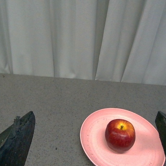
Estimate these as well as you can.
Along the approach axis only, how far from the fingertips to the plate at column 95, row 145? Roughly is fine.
About 19 cm.
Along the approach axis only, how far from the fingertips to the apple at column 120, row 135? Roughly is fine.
About 17 cm.
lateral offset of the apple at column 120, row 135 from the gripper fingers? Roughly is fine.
Best guess: 9 cm to the right.
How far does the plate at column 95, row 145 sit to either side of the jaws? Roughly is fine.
Roughly 3 cm to the right.
